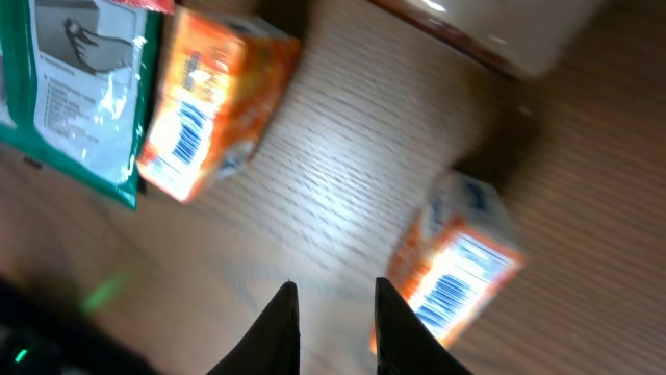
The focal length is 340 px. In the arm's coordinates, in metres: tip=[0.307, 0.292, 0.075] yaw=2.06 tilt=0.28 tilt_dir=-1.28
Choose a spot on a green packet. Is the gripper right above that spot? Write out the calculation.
Green packet: at (79, 43)
Spot straight below the gripper: (377, 194)
Offset right in the image ≈ -0.152 m
Offset up in the image ≈ 0.072 m
Image right, in the arm's axes = (cos(yaw), sin(yaw)) = (cos(2.06), sin(2.06)) = (-0.470, 0.883)
Image up, in the arm's axes = (-sin(yaw), cos(yaw)) = (-0.883, -0.470)
Move = offset right × image right + offset up × image up = -0.152 × (-0.470, 0.883) + 0.072 × (-0.883, -0.470) = (0.008, -0.168) m
Target = tip + move = (0.307, 0.292) + (0.008, -0.168) = (0.315, 0.124) m
Distance to move = √(0.008² + (-0.168)²) = 0.168 m
Lined up (within 0.02 m)? 0.168 ≥ 0.02, so no
